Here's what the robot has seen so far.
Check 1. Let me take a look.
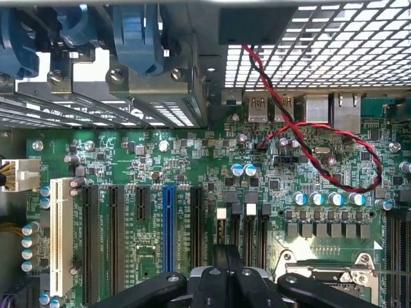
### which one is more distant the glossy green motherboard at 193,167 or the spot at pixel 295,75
the glossy green motherboard at 193,167

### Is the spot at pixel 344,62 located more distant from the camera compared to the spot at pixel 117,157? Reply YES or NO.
NO

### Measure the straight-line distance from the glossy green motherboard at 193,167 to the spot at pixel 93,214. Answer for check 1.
8.4 centimetres

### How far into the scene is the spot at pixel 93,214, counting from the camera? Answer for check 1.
19.0 centimetres

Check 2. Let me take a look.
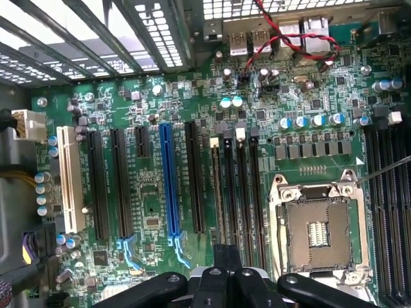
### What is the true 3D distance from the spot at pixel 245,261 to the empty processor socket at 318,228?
6.6 centimetres

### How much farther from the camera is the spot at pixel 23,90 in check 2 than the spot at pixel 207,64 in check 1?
10.0 centimetres

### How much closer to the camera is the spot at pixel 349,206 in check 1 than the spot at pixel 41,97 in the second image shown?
3.0 centimetres

